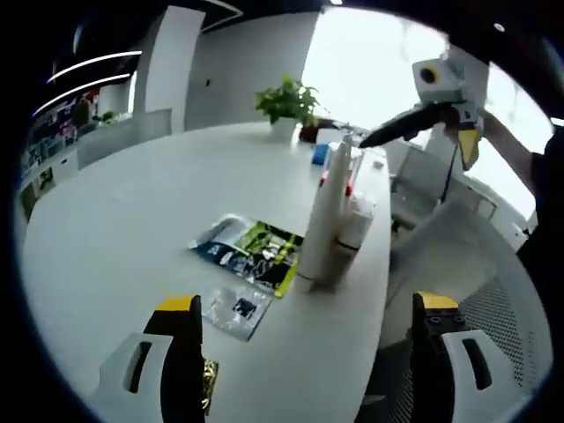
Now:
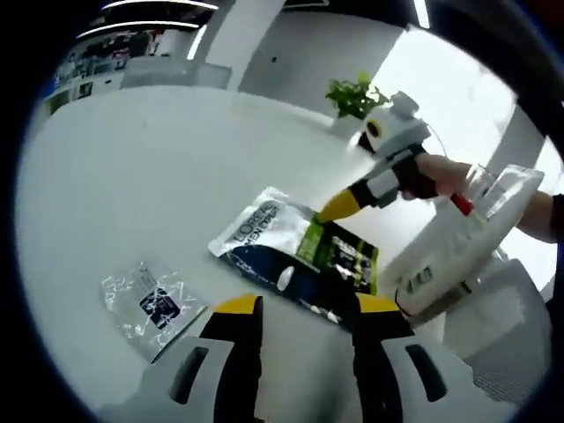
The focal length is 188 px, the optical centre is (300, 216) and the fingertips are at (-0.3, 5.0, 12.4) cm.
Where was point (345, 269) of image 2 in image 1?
[269, 253]
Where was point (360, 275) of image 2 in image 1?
[283, 256]
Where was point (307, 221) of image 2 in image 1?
[250, 227]
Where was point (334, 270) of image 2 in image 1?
[260, 254]
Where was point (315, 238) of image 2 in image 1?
[253, 236]
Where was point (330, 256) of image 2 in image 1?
[261, 246]
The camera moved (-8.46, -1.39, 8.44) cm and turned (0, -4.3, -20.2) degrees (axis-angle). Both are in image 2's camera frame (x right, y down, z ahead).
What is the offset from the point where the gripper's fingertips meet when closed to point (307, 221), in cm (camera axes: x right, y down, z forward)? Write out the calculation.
Match in image 1: (250, 227)
Lens distortion: too large to triangulate
Depth ≈ 20.2 cm
Right of the camera = (x − centre x) × depth ÷ focal length = (307 − 300) × 20.2 ÷ 188 = 0.8 cm
Down from the camera = (y − centre y) × depth ÷ focal length = (221 − 216) × 20.2 ÷ 188 = 0.5 cm
Offset = (right, down, depth) − fingertips = (0.8, 0.5, 20.2) − (-0.3, 5.0, 12.4) = (1.1, -4.5, 7.8) cm
Between the fingers? no
